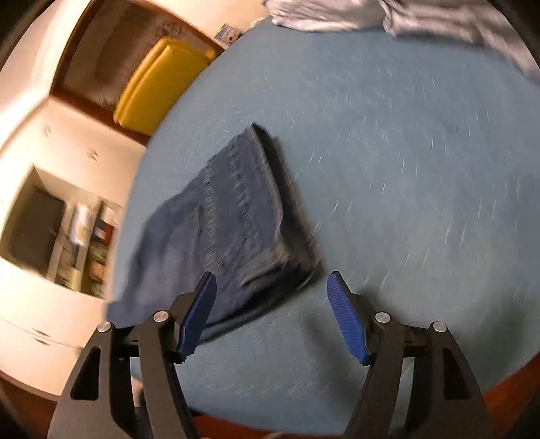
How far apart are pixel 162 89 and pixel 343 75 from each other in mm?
1613

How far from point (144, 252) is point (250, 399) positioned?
1.192 ft

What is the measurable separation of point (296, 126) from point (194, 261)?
0.660 ft

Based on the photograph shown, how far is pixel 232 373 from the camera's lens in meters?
0.159

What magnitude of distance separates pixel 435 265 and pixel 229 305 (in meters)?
0.164

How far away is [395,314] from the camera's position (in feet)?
0.340

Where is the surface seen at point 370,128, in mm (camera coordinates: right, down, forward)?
(89, -87, 161)

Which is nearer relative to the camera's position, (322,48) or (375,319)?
(375,319)

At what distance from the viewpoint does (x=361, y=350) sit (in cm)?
6.2

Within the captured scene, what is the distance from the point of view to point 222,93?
506 millimetres

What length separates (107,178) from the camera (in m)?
1.790

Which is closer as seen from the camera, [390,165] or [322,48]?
[390,165]

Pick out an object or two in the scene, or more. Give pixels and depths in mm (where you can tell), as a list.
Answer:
- pants (242, 209): 202 mm
- mattress (405, 169): 130 mm
- duvet (388, 16)
- bench (158, 84): 1149 mm

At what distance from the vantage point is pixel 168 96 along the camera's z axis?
4.210 feet

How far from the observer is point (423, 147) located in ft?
0.405

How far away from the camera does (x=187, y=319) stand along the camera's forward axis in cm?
7.4

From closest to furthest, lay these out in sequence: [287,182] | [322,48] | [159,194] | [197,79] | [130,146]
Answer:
[287,182]
[322,48]
[159,194]
[197,79]
[130,146]

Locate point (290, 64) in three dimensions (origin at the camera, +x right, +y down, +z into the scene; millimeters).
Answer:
(34, -306, 314)
